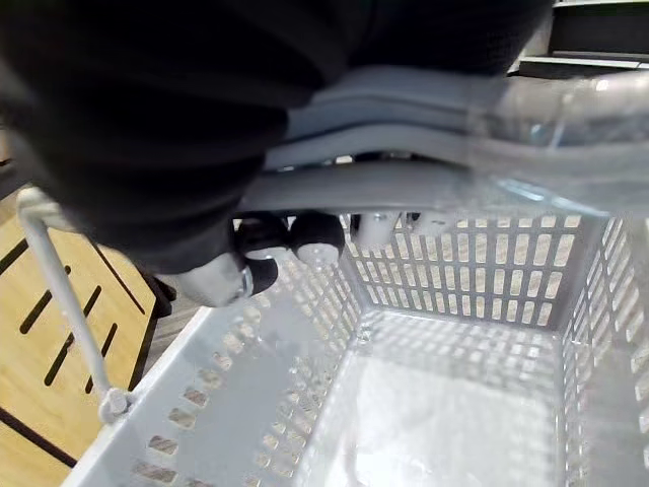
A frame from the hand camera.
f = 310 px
Let me know the depth of the spot at pixel (169, 401).
A. 6.8 inches
B. 3.4 inches
C. 1.7 inches
D. 0.8 inches
A

Which of the spot at pixel (421, 165) or the spot at pixel (253, 271) is the shorter distance from the camera?
A. the spot at pixel (253, 271)
B. the spot at pixel (421, 165)
B

Going by depth from the camera, is the spot at pixel (616, 170) the nearer one relative to the spot at pixel (148, 453)?
A. Yes
B. No
A

Compute the depth of the spot at pixel (406, 180) in camera coordinates.
A. 2.7 inches
B. 6.0 inches
C. 13.2 inches
A

